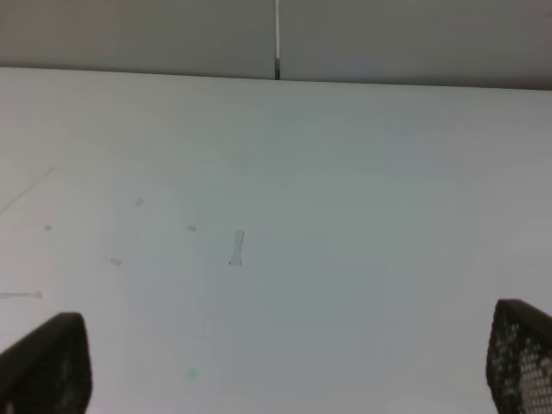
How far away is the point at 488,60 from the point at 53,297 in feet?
1.928

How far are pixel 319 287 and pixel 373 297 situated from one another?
0.047 metres

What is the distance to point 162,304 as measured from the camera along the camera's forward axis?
1.441 feet

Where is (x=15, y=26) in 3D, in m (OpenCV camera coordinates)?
(-0.352, -0.248, 0.714)

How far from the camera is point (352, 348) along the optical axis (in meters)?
0.413

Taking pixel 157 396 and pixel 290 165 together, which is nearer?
pixel 157 396

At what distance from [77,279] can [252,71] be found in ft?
1.302

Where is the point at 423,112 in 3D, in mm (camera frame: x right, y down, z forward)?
(181, -121, 653)

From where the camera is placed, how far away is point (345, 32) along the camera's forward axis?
26.71 inches

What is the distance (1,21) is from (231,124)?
358 mm

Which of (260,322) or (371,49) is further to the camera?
(371,49)

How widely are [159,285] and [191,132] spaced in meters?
0.225

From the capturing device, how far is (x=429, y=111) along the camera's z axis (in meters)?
0.655

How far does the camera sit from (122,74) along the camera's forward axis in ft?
2.354

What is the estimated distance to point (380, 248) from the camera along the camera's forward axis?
0.486 metres

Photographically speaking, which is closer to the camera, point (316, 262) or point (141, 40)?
point (316, 262)

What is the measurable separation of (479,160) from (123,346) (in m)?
0.415

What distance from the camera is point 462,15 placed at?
65.1 centimetres

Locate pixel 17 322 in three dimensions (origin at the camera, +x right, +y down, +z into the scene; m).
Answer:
(-0.210, 0.090, 0.429)

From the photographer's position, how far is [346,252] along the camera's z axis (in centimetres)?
48.3

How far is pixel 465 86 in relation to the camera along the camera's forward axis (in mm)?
715
